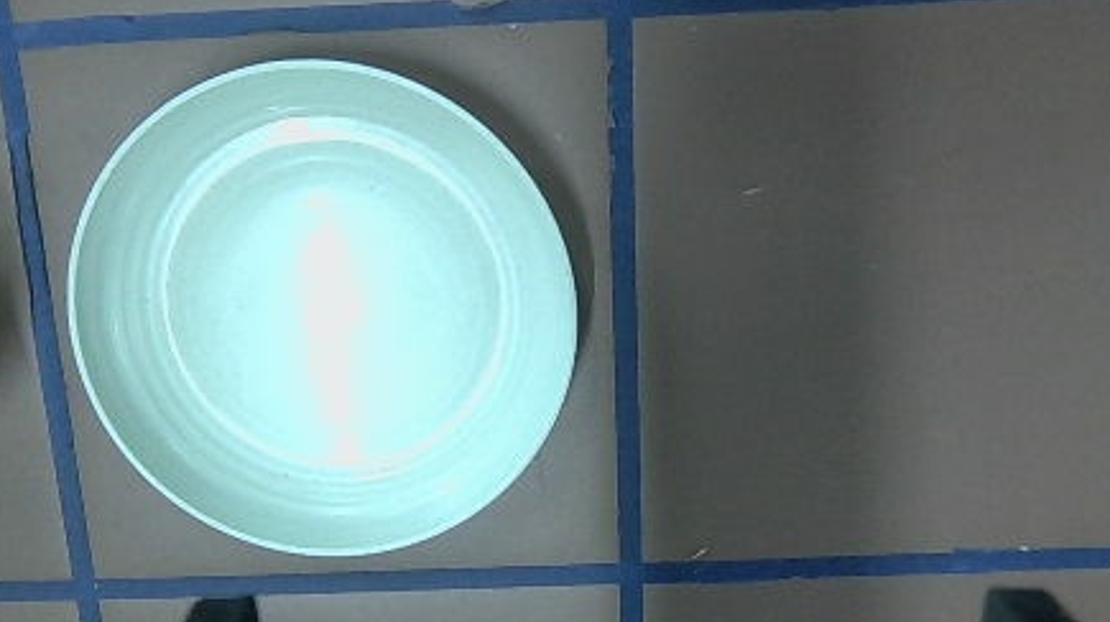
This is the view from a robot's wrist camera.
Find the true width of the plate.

Probably around 0.196 m.

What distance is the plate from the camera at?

That's 0.476 m.

